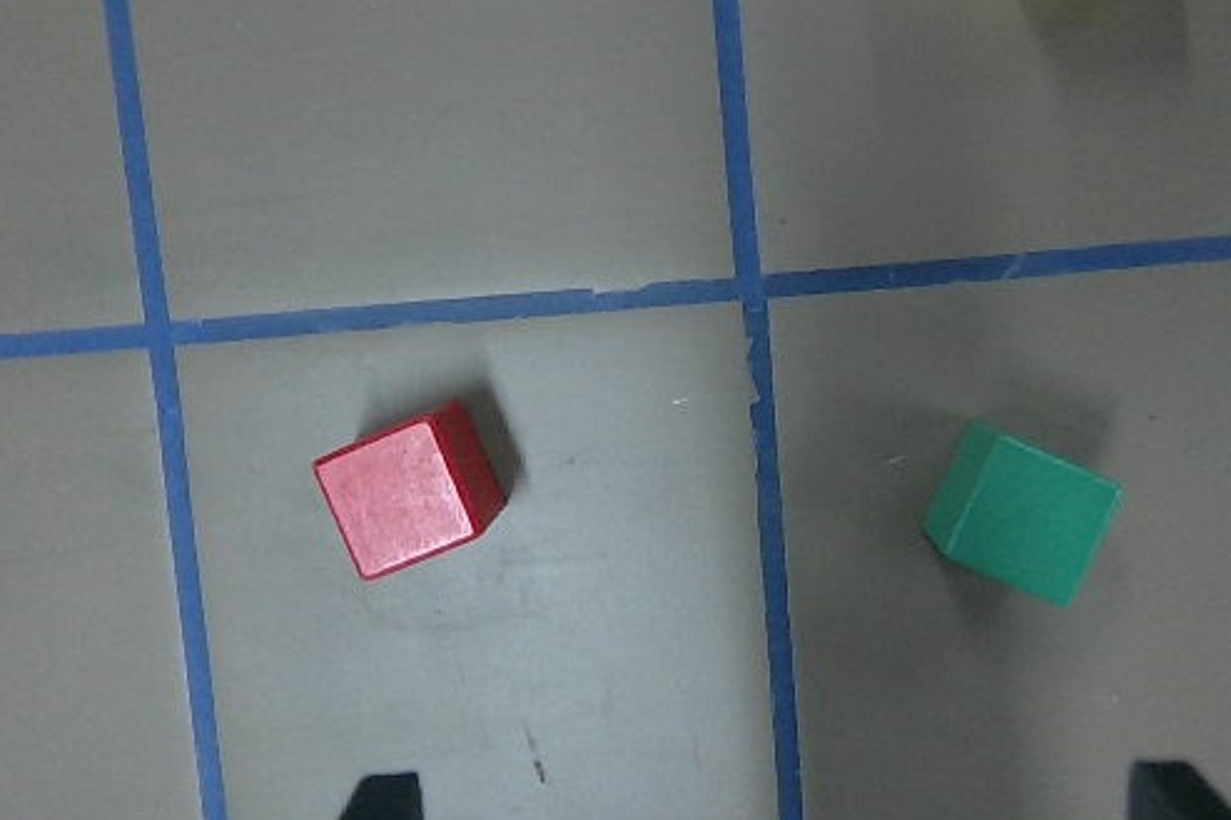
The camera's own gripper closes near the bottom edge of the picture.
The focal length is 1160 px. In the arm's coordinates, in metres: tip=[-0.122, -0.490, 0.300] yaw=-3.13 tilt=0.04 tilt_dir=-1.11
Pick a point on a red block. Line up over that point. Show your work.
Red block: at (412, 492)
Spot straight below the gripper: (725, 460)
Offset right in the picture ~ -0.113 m
Offset up in the picture ~ -0.003 m
Picture right, in the arm's axes = (cos(yaw), sin(yaw)) = (cos(-3.13), sin(-3.13)) = (-1.000, -0.012)
Picture up, in the arm's axes = (-sin(yaw), cos(yaw)) = (0.012, -1.000)
Move = offset right * picture right + offset up * picture up = -0.113 * (-1.000, -0.012) + (-0.003) * (0.012, -1.000) = (0.113, 0.004) m
Target = tip + move = (-0.122, -0.490) + (0.113, 0.004) = (-0.009, -0.486) m
Distance to move = sqrt(0.113**2 + 0.004**2) = 0.113 m
Lined up before the move (within 0.02 m)? 0.113 >= 0.02, so no
